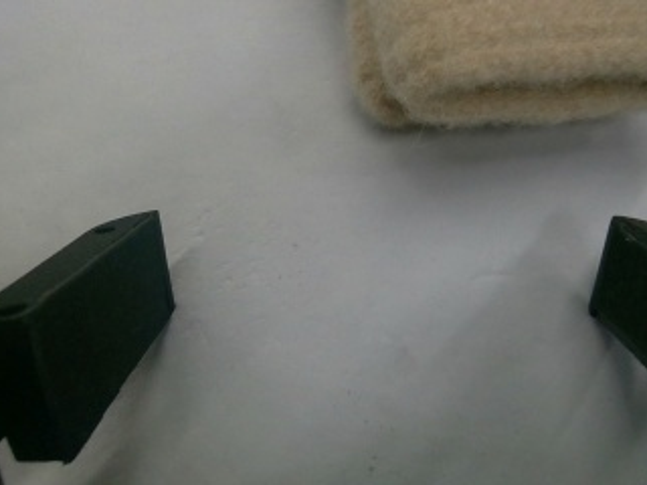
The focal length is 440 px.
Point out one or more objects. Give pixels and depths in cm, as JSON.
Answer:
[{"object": "cuff", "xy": [532, 61], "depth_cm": 7.7}]

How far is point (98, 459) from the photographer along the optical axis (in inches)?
3.26

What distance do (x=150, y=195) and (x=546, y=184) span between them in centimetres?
9.6

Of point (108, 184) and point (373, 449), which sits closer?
point (373, 449)

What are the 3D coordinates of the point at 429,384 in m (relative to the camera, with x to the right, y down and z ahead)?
(0.021, 0.029, 0.086)

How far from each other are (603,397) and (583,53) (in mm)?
67

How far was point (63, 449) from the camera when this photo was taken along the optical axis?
0.061 metres

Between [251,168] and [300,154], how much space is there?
12 millimetres

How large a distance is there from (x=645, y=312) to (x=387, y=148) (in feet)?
0.217

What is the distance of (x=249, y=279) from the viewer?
0.097 m

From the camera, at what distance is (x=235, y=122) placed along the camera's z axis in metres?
0.115

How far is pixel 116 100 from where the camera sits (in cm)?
11.9

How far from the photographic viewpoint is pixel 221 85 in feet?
0.394

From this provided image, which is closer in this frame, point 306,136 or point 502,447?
point 502,447

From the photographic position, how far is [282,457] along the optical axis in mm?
82

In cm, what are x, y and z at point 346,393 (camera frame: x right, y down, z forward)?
(0.5, 3.0, 8.6)

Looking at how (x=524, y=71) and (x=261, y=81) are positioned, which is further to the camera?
(x=261, y=81)

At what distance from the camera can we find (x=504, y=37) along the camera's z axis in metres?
0.077
